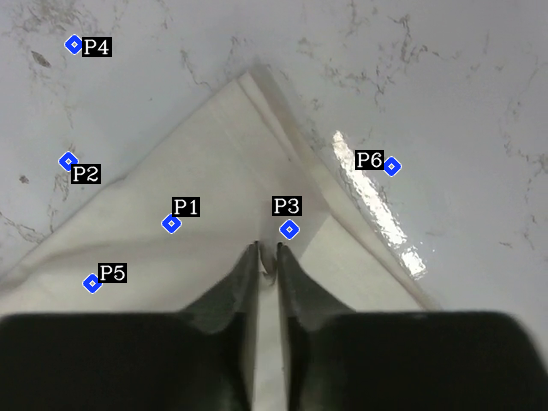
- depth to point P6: 20.1 centimetres
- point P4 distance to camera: 20.1 centimetres
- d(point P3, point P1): 7.7 centimetres
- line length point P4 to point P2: 7.3 centimetres
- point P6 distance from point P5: 21.5 centimetres
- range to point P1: 22.0 centimetres
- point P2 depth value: 22.1 centimetres
